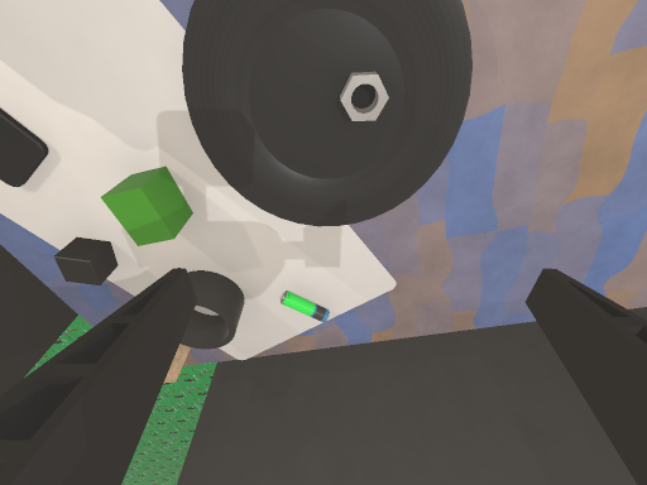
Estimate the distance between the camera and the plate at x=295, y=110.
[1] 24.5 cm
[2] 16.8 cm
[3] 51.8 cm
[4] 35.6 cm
[1]
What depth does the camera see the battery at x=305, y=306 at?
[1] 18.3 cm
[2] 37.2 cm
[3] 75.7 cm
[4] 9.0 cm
[2]
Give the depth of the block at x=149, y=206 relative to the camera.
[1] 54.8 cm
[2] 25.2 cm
[2]
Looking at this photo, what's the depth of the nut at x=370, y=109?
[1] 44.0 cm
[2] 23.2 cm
[2]
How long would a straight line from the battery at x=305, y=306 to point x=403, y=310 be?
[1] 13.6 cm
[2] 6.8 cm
[1]
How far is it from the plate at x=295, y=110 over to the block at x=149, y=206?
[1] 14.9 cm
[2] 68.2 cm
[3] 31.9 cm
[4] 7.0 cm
[1]
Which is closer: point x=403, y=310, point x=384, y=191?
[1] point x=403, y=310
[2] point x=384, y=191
[2]
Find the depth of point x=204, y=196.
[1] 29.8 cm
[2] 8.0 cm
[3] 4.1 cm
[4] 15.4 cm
[1]
